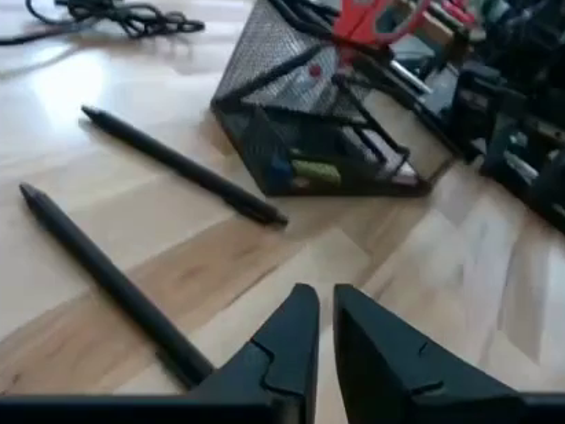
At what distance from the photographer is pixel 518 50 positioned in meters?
0.51

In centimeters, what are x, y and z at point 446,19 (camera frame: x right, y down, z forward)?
(55.8, -65.3, 152.6)

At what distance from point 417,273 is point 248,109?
0.17 m

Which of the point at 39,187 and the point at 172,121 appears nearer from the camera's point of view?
the point at 39,187

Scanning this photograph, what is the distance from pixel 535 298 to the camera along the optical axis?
38.2 cm

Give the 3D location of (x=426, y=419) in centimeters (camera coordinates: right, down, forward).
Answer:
(1.7, 2.5, 5.2)

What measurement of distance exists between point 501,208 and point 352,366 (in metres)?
0.49

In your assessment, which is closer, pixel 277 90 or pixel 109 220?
pixel 109 220

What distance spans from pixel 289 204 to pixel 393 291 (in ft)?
0.30

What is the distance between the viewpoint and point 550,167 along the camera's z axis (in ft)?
1.30

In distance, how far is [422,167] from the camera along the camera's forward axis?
0.48 metres

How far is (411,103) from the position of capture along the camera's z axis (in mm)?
602

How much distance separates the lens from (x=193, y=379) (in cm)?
17.9

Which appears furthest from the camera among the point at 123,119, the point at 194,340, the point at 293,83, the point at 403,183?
the point at 403,183

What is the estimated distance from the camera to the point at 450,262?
0.36m

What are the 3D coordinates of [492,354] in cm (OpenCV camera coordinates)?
(14.1, 9.5, 29.1)

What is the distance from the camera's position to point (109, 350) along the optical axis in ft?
0.57

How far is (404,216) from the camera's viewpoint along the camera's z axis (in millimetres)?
377

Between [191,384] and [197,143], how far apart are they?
0.18 metres

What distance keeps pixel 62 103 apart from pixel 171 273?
0.14 m

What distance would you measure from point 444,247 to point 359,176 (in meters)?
0.09

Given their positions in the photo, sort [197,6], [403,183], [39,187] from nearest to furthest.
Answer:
[39,187] → [403,183] → [197,6]
